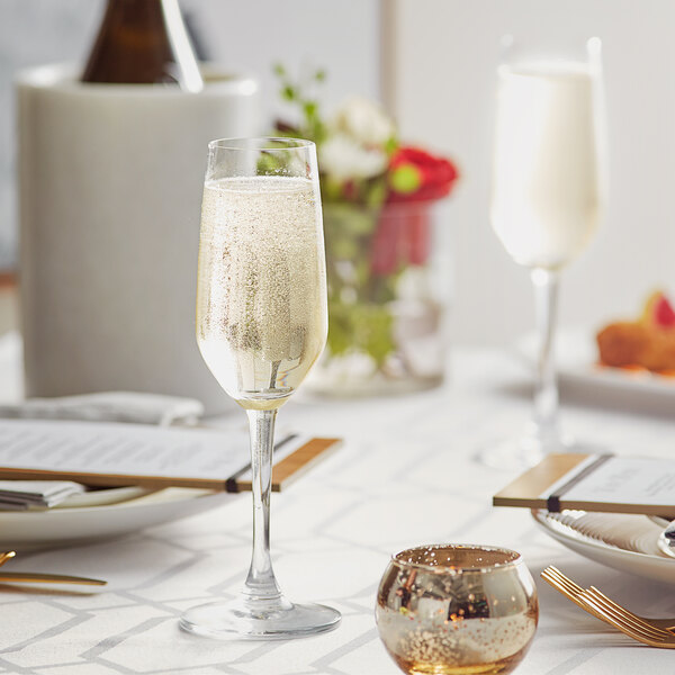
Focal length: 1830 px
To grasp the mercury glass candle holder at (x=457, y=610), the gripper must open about 6.2 cm.
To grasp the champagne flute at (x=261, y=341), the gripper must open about 5.4 cm.
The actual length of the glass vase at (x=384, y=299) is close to 12.7 cm.
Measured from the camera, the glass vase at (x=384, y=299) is 120.5 cm away.
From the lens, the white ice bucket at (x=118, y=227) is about 112.9 cm away.
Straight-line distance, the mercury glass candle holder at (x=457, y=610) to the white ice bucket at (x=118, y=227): 49.6 cm.
